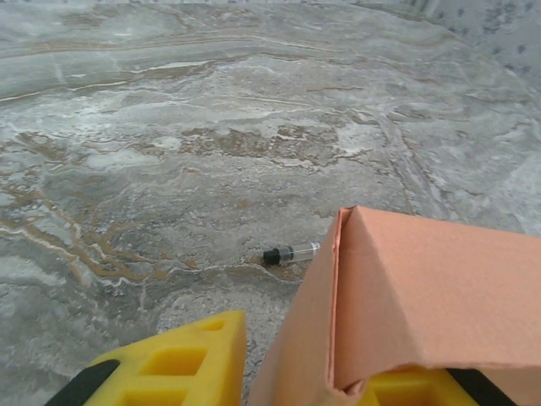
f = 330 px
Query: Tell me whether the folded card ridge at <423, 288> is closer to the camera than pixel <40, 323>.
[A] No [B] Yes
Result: B
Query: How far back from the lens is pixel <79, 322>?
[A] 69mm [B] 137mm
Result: B
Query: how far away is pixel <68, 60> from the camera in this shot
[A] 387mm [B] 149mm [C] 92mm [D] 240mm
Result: D
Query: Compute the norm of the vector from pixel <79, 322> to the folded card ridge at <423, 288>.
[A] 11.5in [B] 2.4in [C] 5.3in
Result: C
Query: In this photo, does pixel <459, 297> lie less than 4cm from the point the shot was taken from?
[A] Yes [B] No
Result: B
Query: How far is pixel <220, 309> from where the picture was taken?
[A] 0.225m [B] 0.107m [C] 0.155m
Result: C
